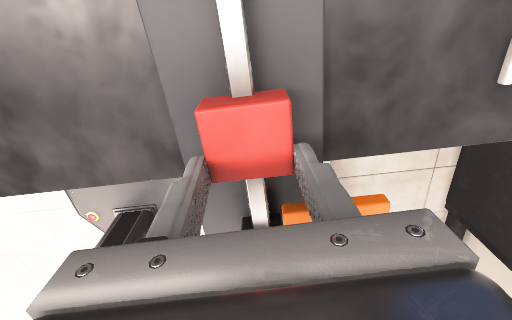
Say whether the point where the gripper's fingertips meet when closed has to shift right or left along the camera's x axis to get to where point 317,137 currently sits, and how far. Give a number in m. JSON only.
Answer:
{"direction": "right", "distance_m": 0.049}

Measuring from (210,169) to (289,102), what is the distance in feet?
0.209

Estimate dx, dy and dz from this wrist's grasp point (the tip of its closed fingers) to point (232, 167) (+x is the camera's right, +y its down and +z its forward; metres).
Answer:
(-0.011, 0.003, -0.006)

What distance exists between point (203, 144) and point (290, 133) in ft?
0.171

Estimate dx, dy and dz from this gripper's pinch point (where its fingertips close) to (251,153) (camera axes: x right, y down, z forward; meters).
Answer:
(0.001, -0.006, -0.010)

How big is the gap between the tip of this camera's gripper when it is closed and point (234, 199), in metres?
0.062

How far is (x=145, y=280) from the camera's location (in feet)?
0.213

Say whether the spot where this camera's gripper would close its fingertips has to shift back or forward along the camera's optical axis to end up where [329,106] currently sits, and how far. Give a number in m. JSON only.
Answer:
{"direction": "forward", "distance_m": 0.024}

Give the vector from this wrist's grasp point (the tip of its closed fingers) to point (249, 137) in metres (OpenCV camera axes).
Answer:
(-0.001, -0.015, -0.015)

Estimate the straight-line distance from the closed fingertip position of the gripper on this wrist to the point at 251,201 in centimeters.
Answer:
4.3

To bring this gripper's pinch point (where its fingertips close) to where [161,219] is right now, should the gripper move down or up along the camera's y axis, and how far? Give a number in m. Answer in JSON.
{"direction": "down", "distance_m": 0.023}

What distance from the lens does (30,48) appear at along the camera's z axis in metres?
0.166

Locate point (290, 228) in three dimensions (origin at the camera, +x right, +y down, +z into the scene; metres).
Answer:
(0.010, 0.020, 0.075)

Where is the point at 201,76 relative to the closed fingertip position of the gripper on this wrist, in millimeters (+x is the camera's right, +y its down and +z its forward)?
(-33, -57, 2)

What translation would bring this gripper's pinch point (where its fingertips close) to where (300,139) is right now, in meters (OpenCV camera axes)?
(0.037, -0.017, 0.025)

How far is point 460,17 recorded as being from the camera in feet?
0.529

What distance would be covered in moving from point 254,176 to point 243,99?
0.159ft

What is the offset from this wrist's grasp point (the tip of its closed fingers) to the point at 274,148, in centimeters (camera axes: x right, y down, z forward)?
(1.4, -0.9, -1.1)

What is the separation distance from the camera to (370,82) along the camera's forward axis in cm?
18.0

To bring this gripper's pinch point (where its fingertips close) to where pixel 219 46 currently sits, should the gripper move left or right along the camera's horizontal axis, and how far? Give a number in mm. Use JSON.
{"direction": "left", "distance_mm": 20}
